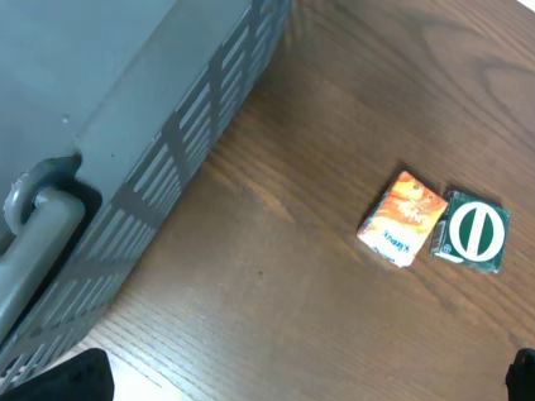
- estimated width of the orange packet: 5.3 cm
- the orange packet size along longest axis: 7.5 cm
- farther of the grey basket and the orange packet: the orange packet
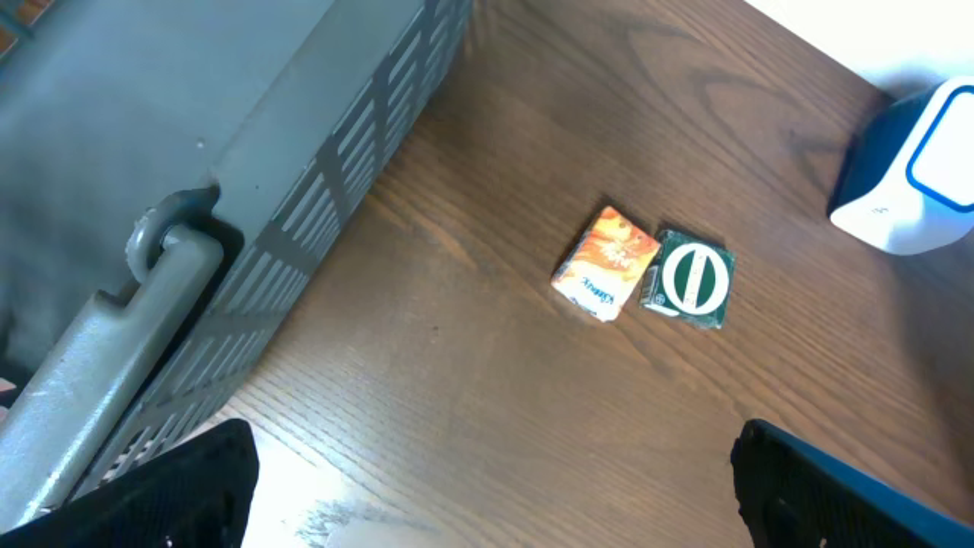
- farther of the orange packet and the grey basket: the orange packet
